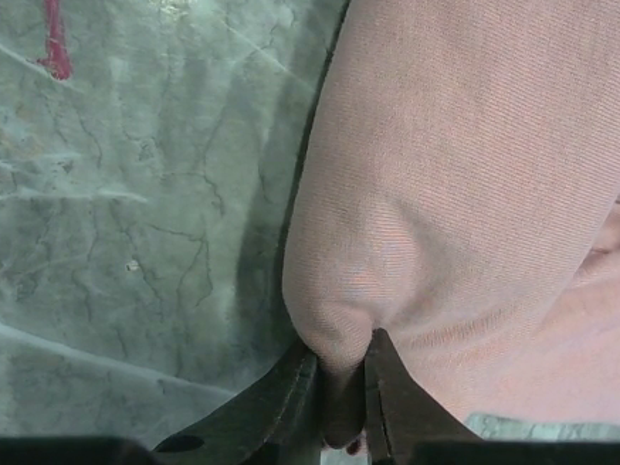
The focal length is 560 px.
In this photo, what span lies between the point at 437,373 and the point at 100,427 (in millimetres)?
85

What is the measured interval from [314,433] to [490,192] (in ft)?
0.203

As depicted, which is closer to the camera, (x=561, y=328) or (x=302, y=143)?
(x=302, y=143)

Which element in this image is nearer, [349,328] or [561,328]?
[349,328]

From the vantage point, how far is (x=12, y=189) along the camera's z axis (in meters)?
0.116

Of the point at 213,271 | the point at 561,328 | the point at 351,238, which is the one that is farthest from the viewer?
the point at 561,328

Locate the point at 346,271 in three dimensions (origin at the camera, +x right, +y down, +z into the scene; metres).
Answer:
(0.008, 0.008, 0.117)

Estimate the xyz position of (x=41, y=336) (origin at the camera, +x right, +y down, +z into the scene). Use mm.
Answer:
(-58, 23, 125)

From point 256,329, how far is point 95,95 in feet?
0.217

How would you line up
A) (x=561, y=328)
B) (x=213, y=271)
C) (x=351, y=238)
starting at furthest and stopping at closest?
1. (x=561, y=328)
2. (x=213, y=271)
3. (x=351, y=238)

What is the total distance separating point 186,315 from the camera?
13.7cm

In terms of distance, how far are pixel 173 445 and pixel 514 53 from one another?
9.3cm

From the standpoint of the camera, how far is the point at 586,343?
7.28 inches

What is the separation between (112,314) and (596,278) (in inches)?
5.44

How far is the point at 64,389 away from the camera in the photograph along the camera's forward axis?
0.426ft

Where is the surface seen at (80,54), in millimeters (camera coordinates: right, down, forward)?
(-44, -34, 114)

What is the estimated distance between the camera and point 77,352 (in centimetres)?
12.9

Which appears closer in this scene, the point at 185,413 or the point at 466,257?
the point at 466,257

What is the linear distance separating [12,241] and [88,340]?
0.027m

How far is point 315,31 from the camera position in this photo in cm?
13.1

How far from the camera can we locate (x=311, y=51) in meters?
0.132

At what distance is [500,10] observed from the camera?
107 millimetres

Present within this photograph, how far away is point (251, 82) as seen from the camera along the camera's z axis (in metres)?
0.129
